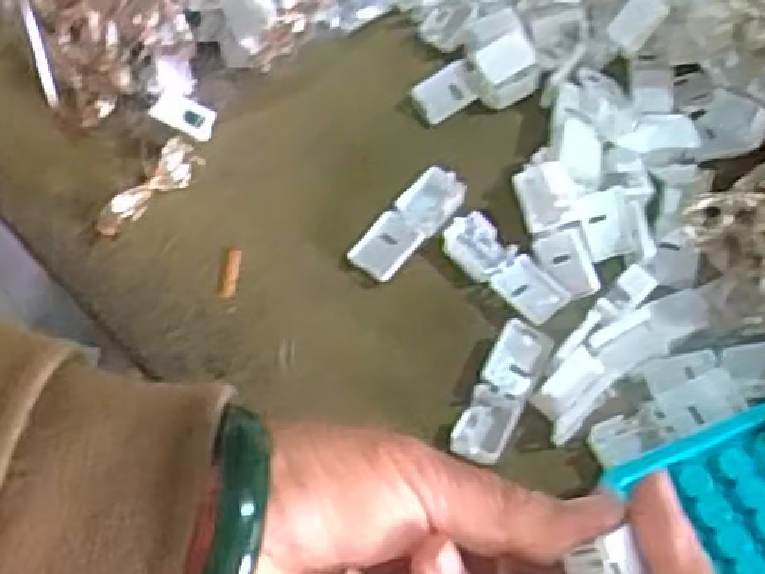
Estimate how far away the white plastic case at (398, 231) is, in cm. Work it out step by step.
Edges: (359, 271), (456, 174)
Physical size ≈ 5.7 cm
Size in the image = √((456 - 359)² + (271 - 174)²) = 137 px
Focal length ≈ 1020 px
Depth = focal length × physical size / size in the image = 1020 × 5.7 / 137 = 42.4 cm
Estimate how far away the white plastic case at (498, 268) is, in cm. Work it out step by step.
Edges: (450, 223), (553, 316)
Physical size ≈ 5.6 cm
Size in the image = √((553 - 450)² + (316 - 223)²) = 139 px
Depth = focal length × physical size / size in the image = 1020 × 5.6 / 139 = 41.1 cm
